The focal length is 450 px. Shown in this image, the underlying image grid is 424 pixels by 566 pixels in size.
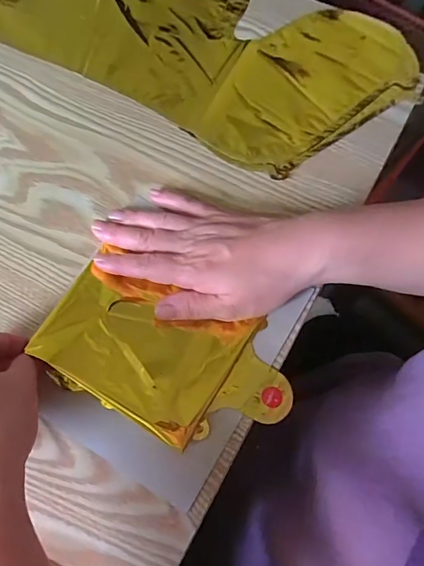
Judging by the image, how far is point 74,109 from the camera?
0.426 metres

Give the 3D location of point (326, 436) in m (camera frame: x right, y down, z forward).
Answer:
(0.082, 0.120, 0.352)

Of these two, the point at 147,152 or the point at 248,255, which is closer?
the point at 248,255

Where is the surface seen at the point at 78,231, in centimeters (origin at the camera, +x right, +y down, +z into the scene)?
(-11.6, -4.0, 37.0)

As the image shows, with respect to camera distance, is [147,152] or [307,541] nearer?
[307,541]

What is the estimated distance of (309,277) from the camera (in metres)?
0.330

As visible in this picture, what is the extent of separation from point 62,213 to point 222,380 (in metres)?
0.191

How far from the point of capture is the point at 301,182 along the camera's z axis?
41.9 centimetres

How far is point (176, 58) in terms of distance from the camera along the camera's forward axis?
46.9 centimetres

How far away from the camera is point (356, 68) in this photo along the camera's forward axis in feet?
1.590

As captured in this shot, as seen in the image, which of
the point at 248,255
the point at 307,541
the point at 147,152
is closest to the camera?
the point at 307,541

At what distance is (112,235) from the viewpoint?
1.174ft

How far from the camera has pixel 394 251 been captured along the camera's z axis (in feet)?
1.117

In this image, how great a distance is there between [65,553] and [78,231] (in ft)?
0.795

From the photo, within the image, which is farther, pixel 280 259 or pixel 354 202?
pixel 354 202

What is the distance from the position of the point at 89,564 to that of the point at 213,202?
29.2 centimetres

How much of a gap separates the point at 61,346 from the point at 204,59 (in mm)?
321

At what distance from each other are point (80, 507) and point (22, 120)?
1.109 ft

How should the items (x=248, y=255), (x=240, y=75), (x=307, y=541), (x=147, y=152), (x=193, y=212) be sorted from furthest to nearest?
(x=240, y=75) > (x=147, y=152) > (x=193, y=212) > (x=248, y=255) > (x=307, y=541)

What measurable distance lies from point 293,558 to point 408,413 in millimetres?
108

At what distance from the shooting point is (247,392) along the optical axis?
32.8 centimetres

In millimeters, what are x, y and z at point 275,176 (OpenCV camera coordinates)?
(46, -86, 417)

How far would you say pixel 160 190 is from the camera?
0.393 metres
